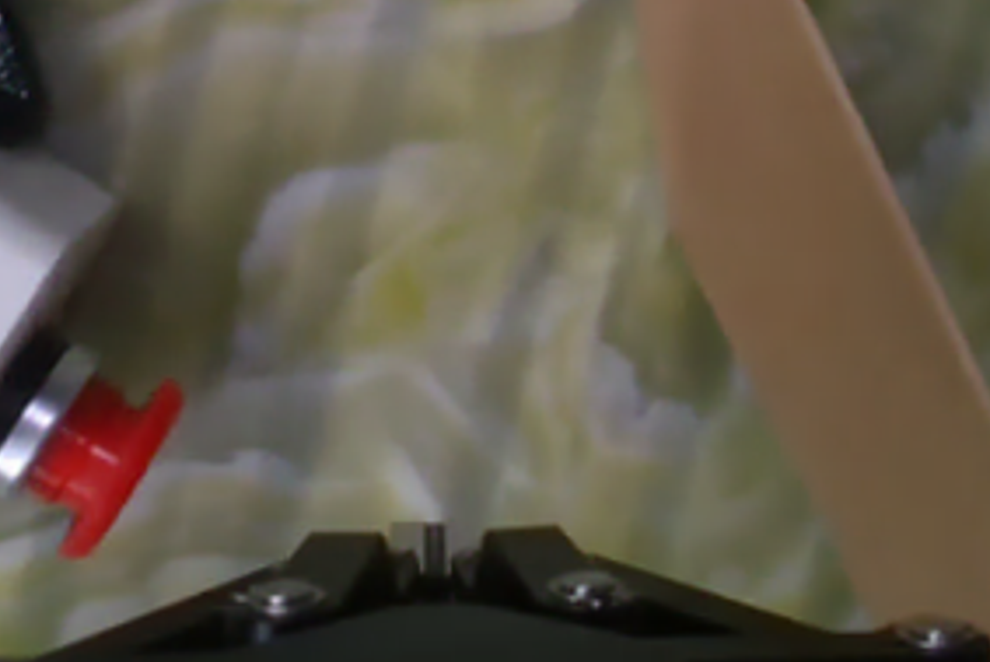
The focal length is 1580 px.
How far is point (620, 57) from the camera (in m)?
0.327
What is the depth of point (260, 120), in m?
0.321
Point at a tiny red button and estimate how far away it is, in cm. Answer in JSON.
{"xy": [99, 446], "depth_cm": 27.4}
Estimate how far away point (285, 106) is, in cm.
32.1
